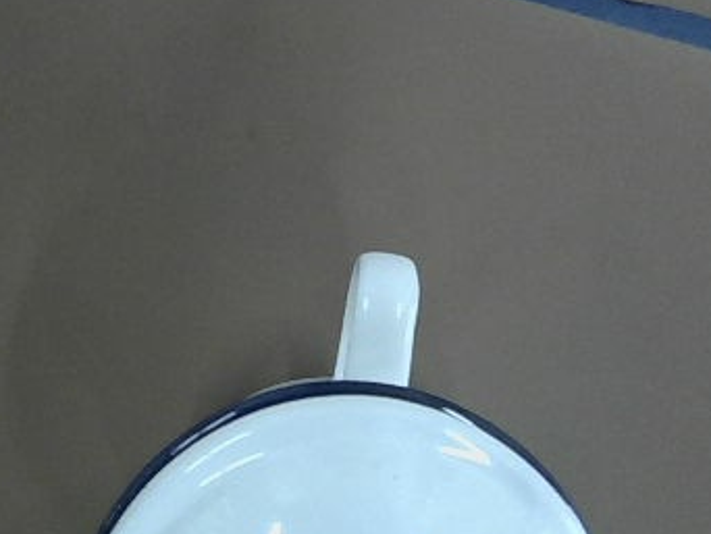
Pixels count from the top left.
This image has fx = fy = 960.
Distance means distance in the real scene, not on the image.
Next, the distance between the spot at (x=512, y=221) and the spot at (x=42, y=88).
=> 5.9in
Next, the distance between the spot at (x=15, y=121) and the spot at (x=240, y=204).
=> 2.9in
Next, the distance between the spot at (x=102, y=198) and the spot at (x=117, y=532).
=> 5.2in
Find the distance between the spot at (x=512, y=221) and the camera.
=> 11.7in
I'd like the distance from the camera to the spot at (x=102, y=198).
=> 11.4in
